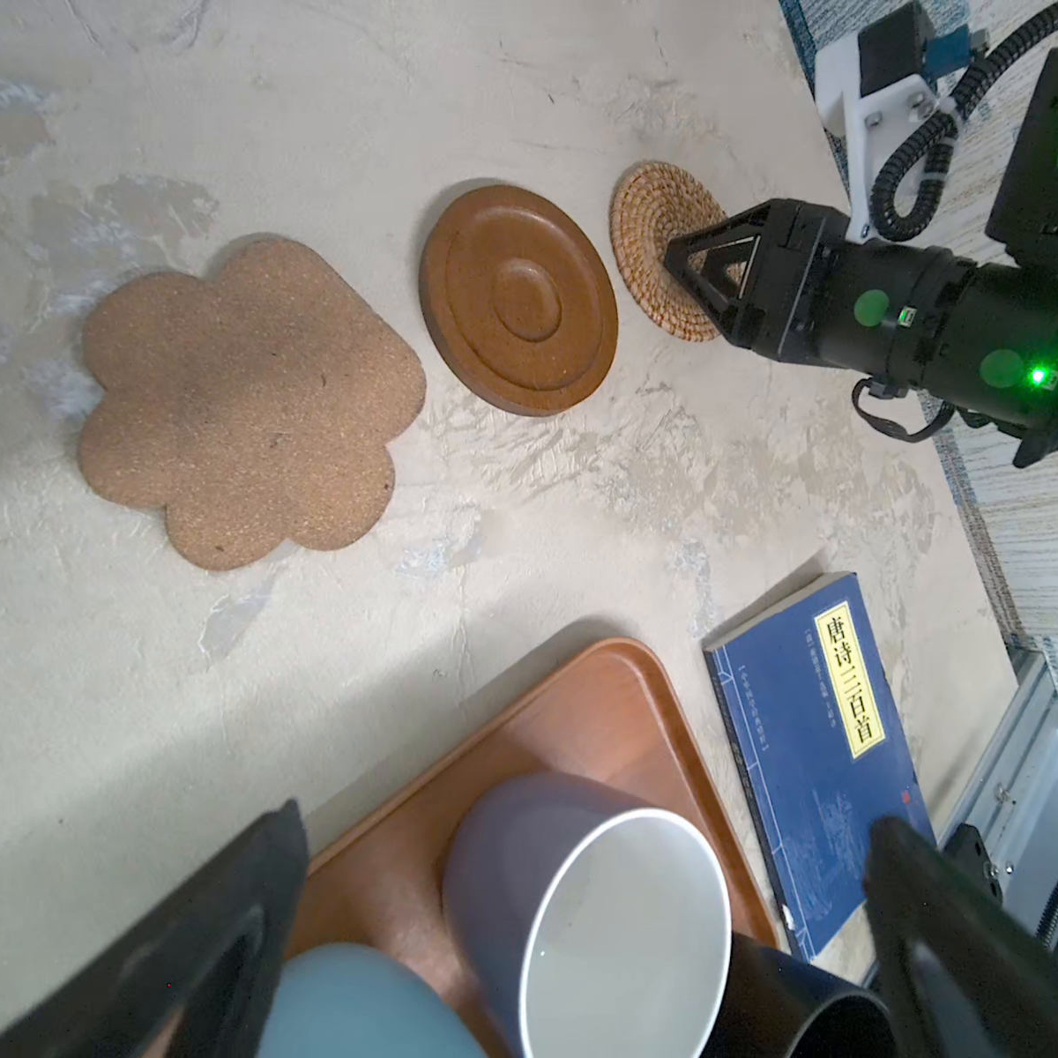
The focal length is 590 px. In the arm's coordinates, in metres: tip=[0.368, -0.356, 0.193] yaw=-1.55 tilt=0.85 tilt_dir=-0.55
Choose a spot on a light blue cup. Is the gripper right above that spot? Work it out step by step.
Light blue cup: at (353, 1008)
Spot straight below the gripper: (348, 734)
Error right in the image ~ -0.006 m
Error up in the image ~ -0.064 m
Image right, in the arm's axes = (cos(yaw), sin(yaw)) = (cos(-1.55), sin(-1.55)) = (0.021, -1.000)
Image up, in the arm's axes = (-sin(yaw), cos(yaw)) = (1.000, 0.021)
Move = error right * image right + error up * image up = -0.006 * (0.021, -1.000) + (-0.064) * (1.000, 0.021) = (-0.064, 0.005) m
New position = tip + move = (0.368, -0.356) + (-0.064, 0.005) = (0.304, -0.351) m
Distance to move = sqrt((-0.064)**2 + 0.005**2) = 0.064 m
Lined up (within 0.02 m)? 0.064 >= 0.02, so no
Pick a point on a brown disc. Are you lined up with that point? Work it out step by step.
Brown disc: at (518, 295)
Spot straight below the gripper: (348, 734)
Error right in the image ~ 0.064 m
Error up in the image ~ 0.197 m
Image right, in the arm's axes = (cos(yaw), sin(yaw)) = (cos(-1.55), sin(-1.55)) = (0.021, -1.000)
Image up, in the arm's axes = (-sin(yaw), cos(yaw)) = (1.000, 0.021)
Move = error right * image right + error up * image up = 0.064 * (0.021, -1.000) + 0.197 * (1.000, 0.021) = (0.198, -0.060) m
New position = tip + move = (0.368, -0.356) + (0.198, -0.060) = (0.566, -0.416) m
Distance to move = sqrt(0.198**2 + (-0.060)**2) = 0.207 m
Lined up (within 0.02 m)? 0.207 >= 0.02, so no
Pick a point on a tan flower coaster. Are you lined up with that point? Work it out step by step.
Tan flower coaster: at (265, 387)
Spot straight below the gripper: (348, 734)
Error right in the image ~ -0.043 m
Error up in the image ~ 0.126 m
Image right, in the arm's axes = (cos(yaw), sin(yaw)) = (cos(-1.55), sin(-1.55)) = (0.021, -1.000)
Image up, in the arm's axes = (-sin(yaw), cos(yaw)) = (1.000, 0.021)
Move = error right * image right + error up * image up = -0.043 * (0.021, -1.000) + 0.126 * (1.000, 0.021) = (0.125, 0.046) m
New position = tip + move = (0.368, -0.356) + (0.125, 0.046) = (0.493, -0.310) m
Distance to move = sqrt(0.125**2 + 0.046**2) = 0.133 m
Lined up (within 0.02 m)? 0.133 >= 0.02, so no
